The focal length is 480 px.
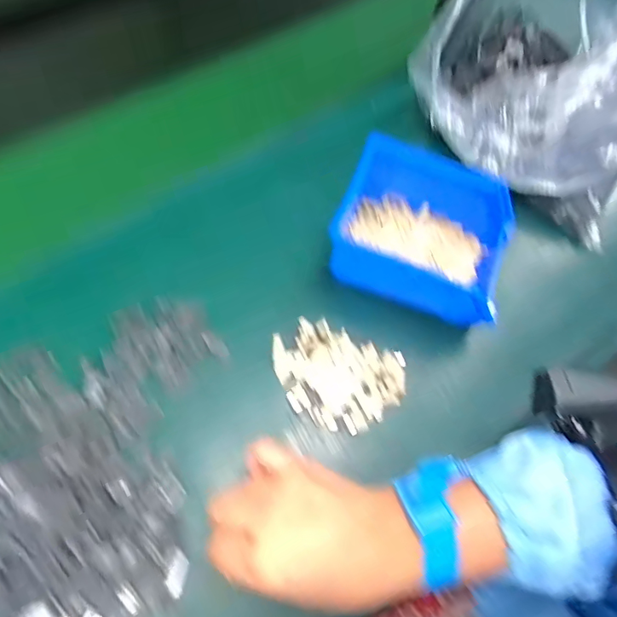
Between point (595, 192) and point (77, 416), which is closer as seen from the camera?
point (77, 416)

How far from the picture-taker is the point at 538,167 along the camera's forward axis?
16.06 inches

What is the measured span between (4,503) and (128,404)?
8.9 cm

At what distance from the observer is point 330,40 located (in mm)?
520

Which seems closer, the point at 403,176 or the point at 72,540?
the point at 72,540

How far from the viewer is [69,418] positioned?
33.0 cm

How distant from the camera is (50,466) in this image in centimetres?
31.5

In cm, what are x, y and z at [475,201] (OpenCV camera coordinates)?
(13.7, -8.8, 38.9)

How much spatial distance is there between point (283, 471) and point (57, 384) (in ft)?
0.560

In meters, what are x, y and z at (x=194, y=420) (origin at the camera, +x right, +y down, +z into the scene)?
(-0.080, 0.079, 0.346)

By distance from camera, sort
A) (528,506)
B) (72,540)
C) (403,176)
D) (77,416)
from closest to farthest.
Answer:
(528,506) < (72,540) < (77,416) < (403,176)

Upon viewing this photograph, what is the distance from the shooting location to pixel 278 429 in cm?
35.3

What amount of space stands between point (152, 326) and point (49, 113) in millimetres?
414

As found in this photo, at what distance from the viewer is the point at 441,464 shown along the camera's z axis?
263 millimetres

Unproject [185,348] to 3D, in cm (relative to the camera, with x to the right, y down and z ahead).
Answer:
(-9.2, 3.0, 36.4)

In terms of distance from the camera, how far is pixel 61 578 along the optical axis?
293 mm

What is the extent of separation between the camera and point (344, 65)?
50.5cm

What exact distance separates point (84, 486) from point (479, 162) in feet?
1.157

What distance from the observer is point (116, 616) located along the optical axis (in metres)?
0.294

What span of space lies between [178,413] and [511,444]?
222 mm

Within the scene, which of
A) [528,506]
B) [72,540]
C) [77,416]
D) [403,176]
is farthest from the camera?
[403,176]

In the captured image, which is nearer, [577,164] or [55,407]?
[55,407]

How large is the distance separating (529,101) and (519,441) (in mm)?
303
